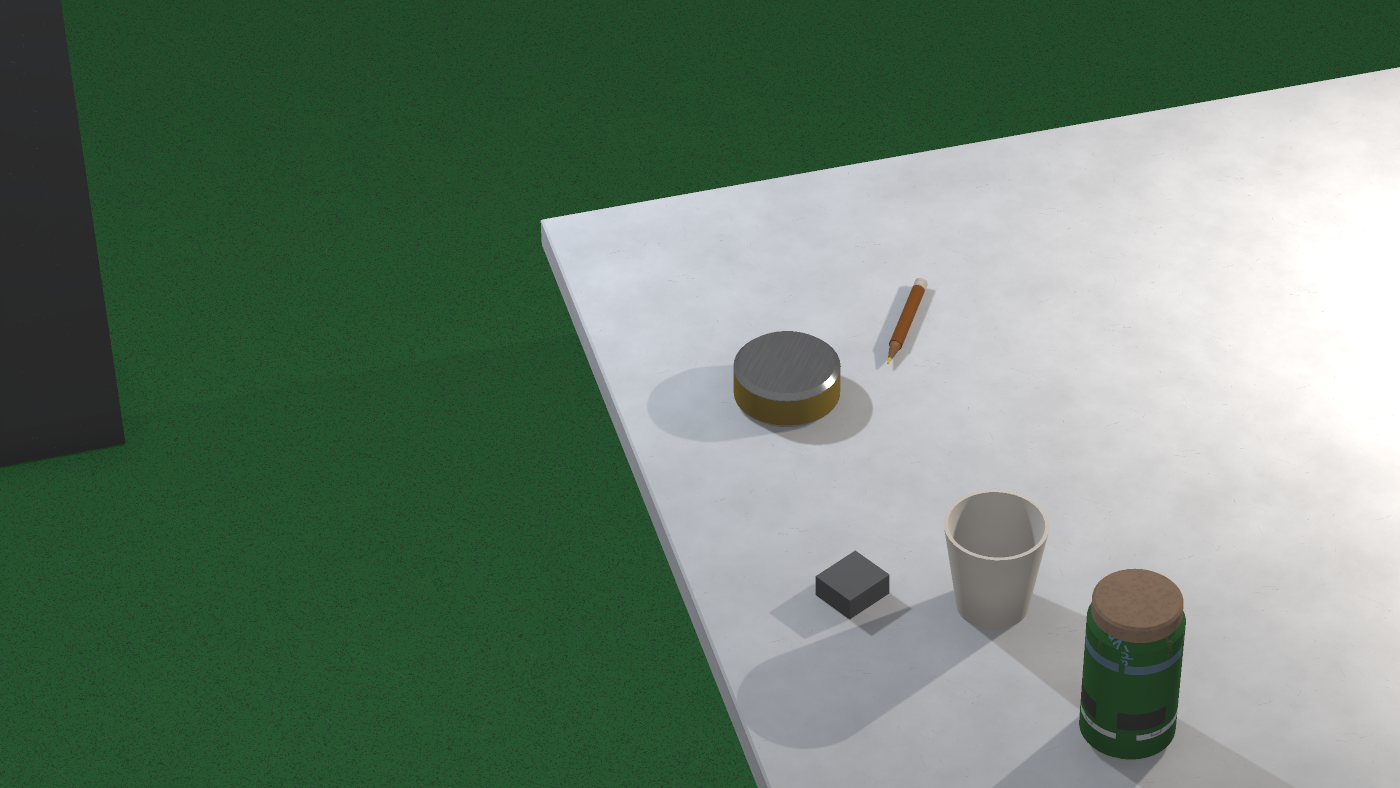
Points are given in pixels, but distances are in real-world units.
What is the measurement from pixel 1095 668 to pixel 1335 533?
31.8 cm

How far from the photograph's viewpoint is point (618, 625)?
387.4 centimetres

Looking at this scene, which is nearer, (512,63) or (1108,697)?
(1108,697)

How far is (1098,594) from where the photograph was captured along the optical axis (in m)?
2.674

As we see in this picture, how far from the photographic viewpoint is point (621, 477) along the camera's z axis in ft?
13.275

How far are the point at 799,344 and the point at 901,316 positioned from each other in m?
0.109

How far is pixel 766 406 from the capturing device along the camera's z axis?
300.2 centimetres

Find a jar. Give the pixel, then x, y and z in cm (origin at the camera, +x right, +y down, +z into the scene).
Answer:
(1132,664), at (30.2, 18.9, 266.5)

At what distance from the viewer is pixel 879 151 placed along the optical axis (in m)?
4.480

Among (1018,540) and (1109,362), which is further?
(1109,362)

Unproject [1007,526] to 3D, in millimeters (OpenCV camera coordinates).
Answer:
(229, 99, 2847)

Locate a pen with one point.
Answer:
(906, 317)

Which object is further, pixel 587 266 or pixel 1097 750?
pixel 587 266

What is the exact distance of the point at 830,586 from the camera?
2847mm

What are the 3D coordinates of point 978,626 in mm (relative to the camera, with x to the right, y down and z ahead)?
(207, 173, 2839)

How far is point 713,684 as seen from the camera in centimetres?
380.7

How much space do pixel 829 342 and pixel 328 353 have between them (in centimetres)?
122.7

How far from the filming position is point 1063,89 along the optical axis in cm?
457.0

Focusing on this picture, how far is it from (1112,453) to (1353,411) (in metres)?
0.200
